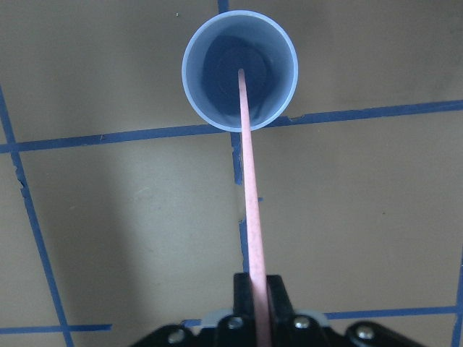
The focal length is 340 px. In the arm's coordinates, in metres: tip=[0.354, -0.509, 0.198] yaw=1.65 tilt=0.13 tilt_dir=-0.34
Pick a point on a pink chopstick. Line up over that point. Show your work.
Pink chopstick: pixel (257, 274)
Where the gripper would land: (254, 183)
Error right in the picture ≈ 0.000 m
Error up in the picture ≈ 0.014 m, after correcting for the viewing angle (in raw pixels, the point is below the landing spot)
Picture right, in the arm's axes = (cos(yaw), sin(yaw)) = (cos(1.65), sin(1.65)) = (-0.079, 0.997)
Picture up, in the arm's axes = (-sin(yaw), cos(yaw)) = (-0.997, -0.079)
Move = error right · picture right + error up · picture up = 0.000 · (-0.079, 0.997) + 0.014 · (-0.997, -0.079) = (-0.014, -0.001) m
New position = tip + move = (0.354, -0.509) + (-0.014, -0.001) = (0.340, -0.510) m
Distance to move = √((-0.014)² + (-0.001)²) = 0.014 m
Already lined up (within 0.02 m)? 0.014 < 0.02, so yes
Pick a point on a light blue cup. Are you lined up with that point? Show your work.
Light blue cup: pixel (235, 40)
Where the gripper would land: (254, 183)
Error right in the picture ≈ -0.016 m
Error up in the picture ≈ 0.140 m
Picture right, in the arm's axes = (cos(yaw), sin(yaw)) = (cos(1.65), sin(1.65)) = (-0.079, 0.997)
Picture up, in the arm's axes = (-sin(yaw), cos(yaw)) = (-0.997, -0.079)
Move = error right · picture right + error up · picture up = -0.016 · (-0.079, 0.997) + 0.140 · (-0.997, -0.079) = (-0.138, -0.027) m
New position = tip + move = (0.354, -0.509) + (-0.138, -0.027) = (0.216, -0.536) m
Distance to move = √((-0.138)² + (-0.027)²) = 0.141 m
Lined up (within 0.02 m)? 0.141 ≥ 0.02, so no
